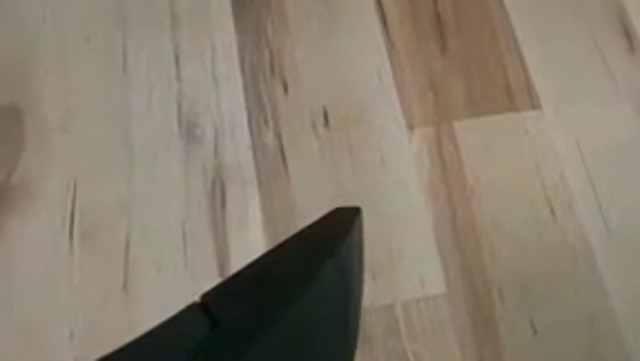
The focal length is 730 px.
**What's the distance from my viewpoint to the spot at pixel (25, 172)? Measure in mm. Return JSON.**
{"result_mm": 203}

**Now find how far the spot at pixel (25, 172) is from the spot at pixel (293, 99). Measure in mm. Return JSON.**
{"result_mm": 71}

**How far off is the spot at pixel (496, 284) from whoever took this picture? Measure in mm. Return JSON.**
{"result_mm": 193}

